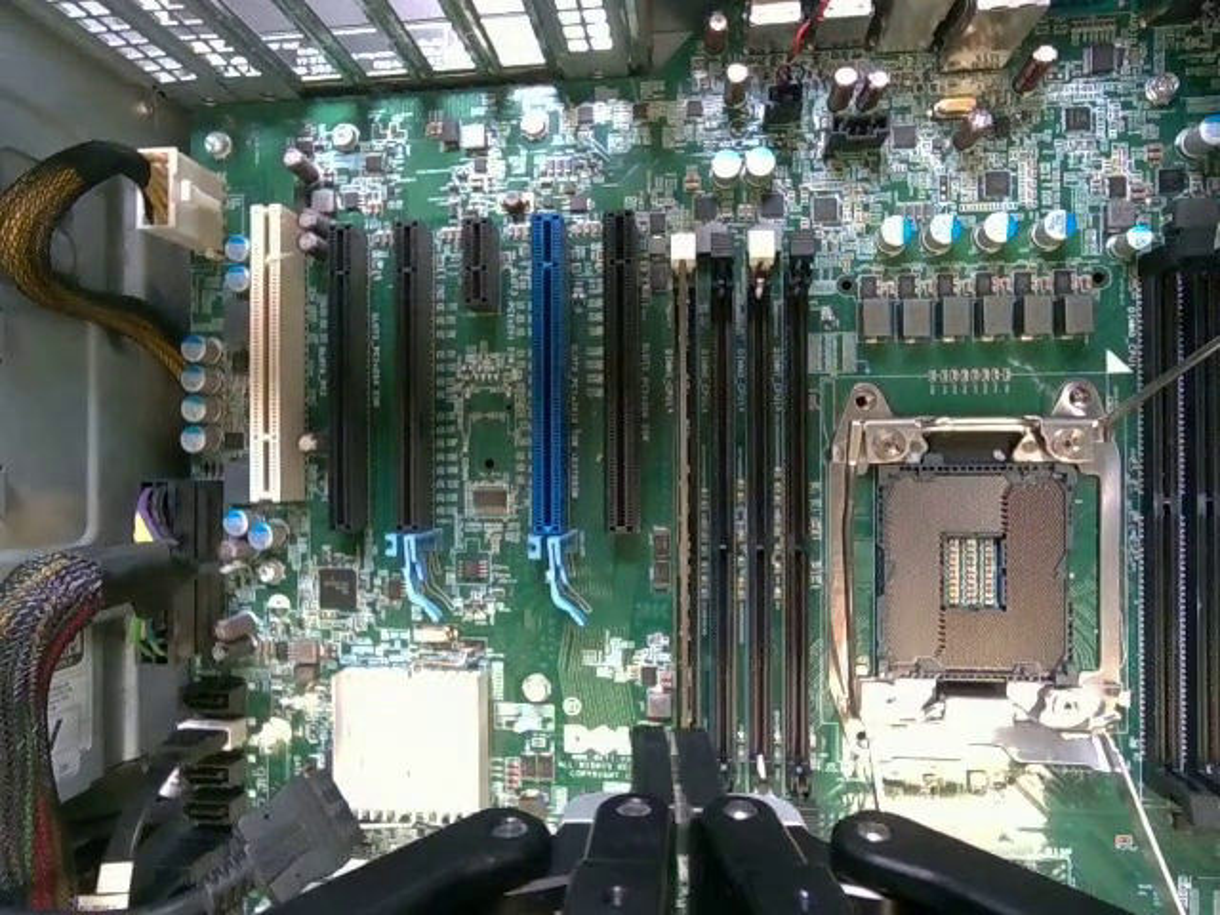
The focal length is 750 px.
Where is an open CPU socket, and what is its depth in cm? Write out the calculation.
Pixel: (976, 561)
Edges: (973, 418), (979, 785)
Size in the image = √((979 − 973)² + (785 − 418)²) = 367 px
True size ≈ 10.1 cm
Distance = focal length × true size / size in the image = 750 × 10.1 / 367 = 20.6 cm
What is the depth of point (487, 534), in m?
0.222
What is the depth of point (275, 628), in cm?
23.0
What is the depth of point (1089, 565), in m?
0.201
